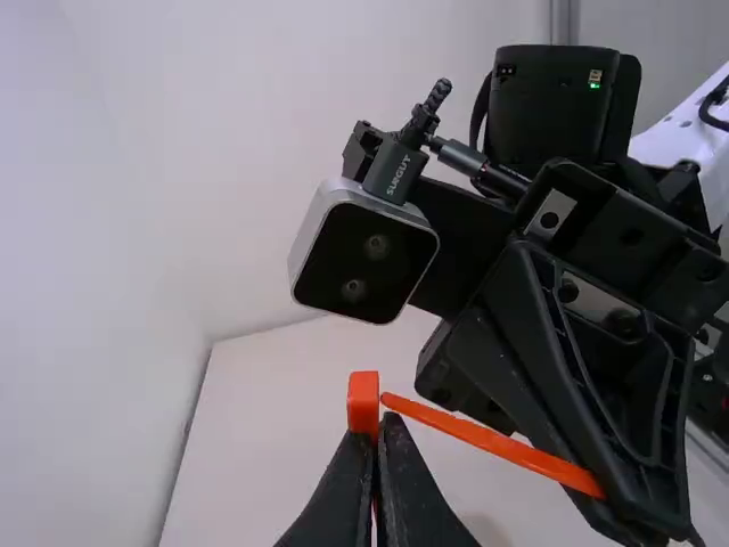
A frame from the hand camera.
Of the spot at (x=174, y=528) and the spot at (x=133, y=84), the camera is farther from the spot at (x=133, y=84).
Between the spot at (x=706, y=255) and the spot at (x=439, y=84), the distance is 0.10 m.
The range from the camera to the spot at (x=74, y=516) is 0.45 m.
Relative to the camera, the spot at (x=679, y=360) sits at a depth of 0.13 m.
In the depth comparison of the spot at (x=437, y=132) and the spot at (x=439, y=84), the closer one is the spot at (x=439, y=84).
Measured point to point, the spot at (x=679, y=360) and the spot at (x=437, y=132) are 0.77 m apart.
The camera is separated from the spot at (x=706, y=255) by 0.14 m.
